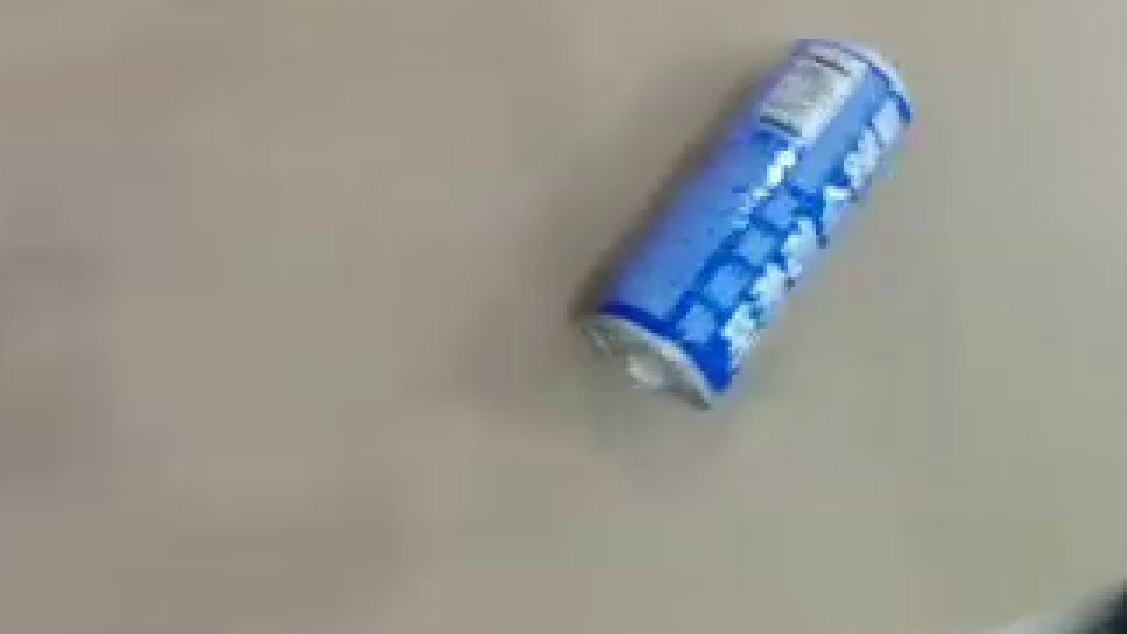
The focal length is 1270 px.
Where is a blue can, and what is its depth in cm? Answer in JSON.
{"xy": [754, 215], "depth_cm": 40.5}
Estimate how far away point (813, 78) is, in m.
0.418
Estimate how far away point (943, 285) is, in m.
0.502
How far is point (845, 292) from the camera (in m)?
0.482
